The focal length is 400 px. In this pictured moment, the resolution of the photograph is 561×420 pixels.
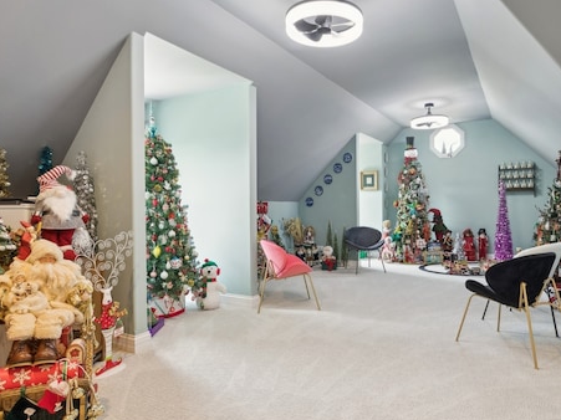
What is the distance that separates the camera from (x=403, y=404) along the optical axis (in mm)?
2361

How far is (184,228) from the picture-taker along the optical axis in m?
4.43

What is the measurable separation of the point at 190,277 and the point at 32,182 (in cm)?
176

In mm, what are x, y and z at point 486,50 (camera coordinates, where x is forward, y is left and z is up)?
(3971, -2161, 1672)

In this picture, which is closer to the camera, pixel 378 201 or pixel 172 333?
pixel 172 333

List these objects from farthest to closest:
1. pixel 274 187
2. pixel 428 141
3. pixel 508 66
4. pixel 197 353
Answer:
pixel 428 141 → pixel 274 187 → pixel 508 66 → pixel 197 353

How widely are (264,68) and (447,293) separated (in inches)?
146

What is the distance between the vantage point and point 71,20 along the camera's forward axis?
3026 mm

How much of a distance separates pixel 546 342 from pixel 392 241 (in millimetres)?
4663

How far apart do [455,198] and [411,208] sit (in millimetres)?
1282

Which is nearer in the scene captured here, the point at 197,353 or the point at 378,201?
the point at 197,353

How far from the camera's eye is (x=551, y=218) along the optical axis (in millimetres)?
4397

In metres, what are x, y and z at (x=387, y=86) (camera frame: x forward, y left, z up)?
(5.82, -1.61, 1.85)

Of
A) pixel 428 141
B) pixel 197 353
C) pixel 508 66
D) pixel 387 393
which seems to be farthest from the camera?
pixel 428 141

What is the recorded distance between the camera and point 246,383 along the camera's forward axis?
274 centimetres

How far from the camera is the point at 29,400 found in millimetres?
1862

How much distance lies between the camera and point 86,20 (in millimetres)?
3098

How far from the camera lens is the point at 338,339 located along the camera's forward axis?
3.54 metres

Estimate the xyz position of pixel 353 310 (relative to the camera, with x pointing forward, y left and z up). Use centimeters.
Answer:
(450, -85, -114)

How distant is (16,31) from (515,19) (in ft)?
11.7

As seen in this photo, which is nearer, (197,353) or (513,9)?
(513,9)

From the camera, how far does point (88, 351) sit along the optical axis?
7.04 feet

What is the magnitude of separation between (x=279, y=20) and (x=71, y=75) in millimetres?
1924
